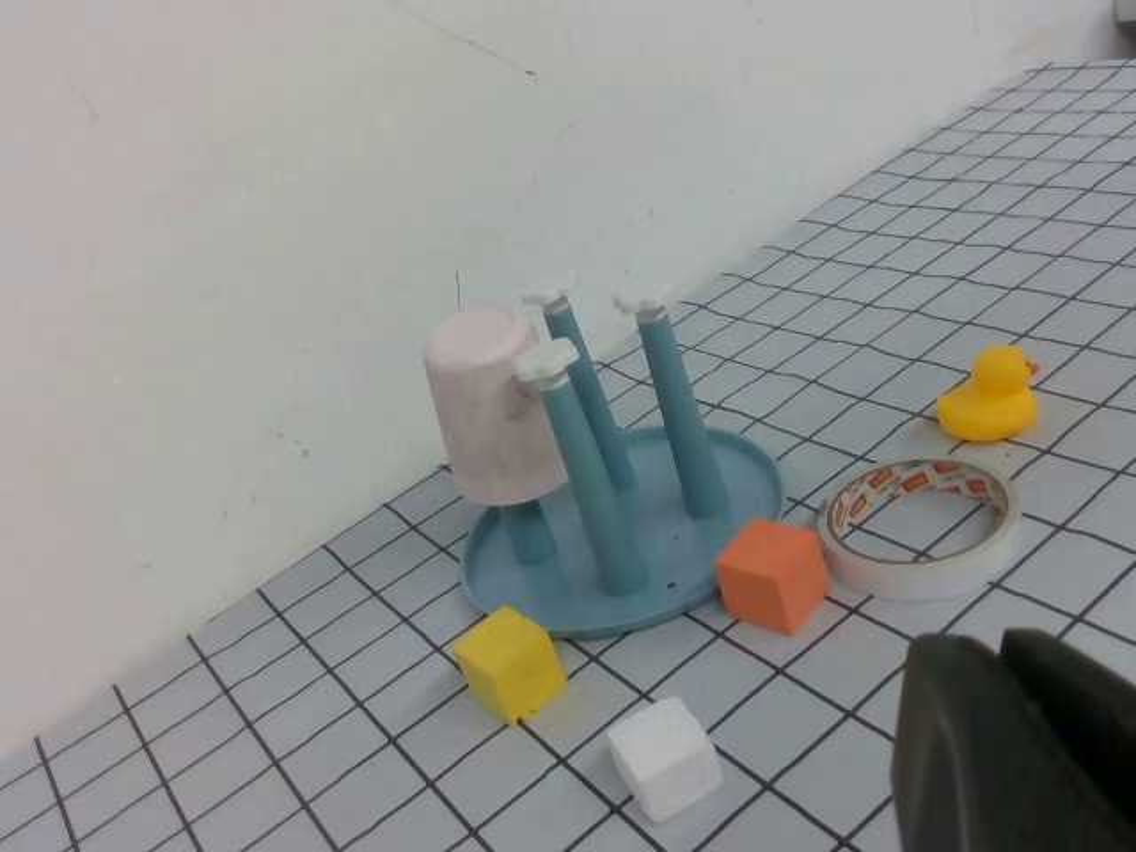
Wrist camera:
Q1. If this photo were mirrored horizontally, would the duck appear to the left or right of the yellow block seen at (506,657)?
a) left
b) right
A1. a) left

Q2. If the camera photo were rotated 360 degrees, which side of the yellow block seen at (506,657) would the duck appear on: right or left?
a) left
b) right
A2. b) right

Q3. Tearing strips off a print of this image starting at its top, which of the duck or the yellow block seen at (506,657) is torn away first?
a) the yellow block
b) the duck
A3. b) the duck

